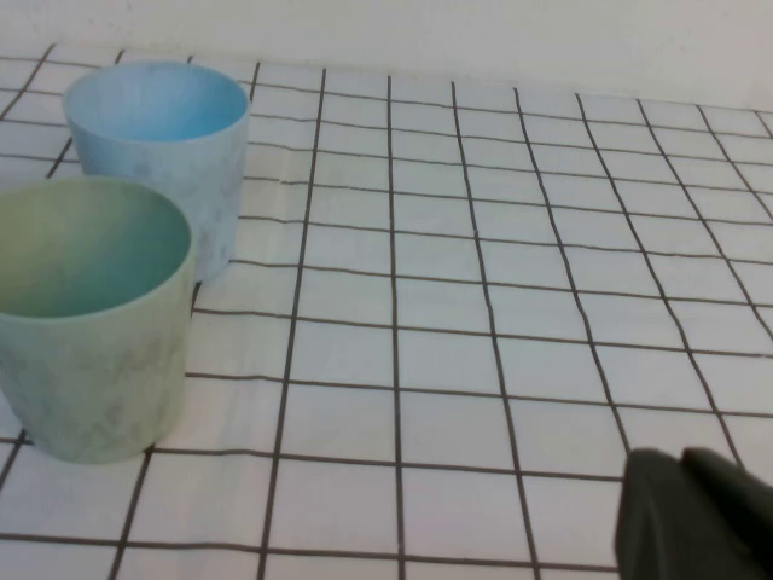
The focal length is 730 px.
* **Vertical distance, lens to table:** 24 cm
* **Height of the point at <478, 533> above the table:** 0 cm
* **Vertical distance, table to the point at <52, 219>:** 7 cm
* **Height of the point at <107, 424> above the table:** 3 cm
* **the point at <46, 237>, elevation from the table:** 6 cm
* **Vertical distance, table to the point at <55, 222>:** 7 cm
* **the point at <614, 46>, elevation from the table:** 4 cm
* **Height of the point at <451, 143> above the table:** 0 cm
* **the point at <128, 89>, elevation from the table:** 7 cm
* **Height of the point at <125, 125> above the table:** 6 cm
